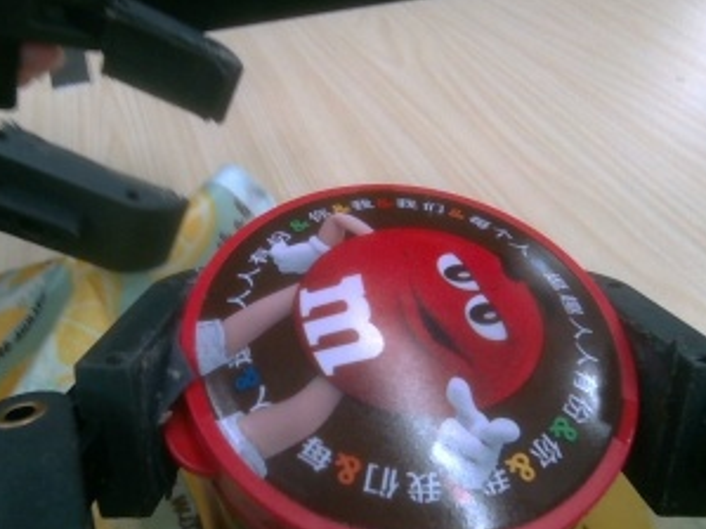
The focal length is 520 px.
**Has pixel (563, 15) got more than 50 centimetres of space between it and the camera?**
No.

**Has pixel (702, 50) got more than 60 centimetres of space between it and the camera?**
No.

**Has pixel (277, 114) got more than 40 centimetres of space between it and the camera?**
No.

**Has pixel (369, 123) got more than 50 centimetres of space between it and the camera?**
No.

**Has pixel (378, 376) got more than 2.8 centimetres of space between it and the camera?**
Yes.

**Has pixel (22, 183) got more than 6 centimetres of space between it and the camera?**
Yes.

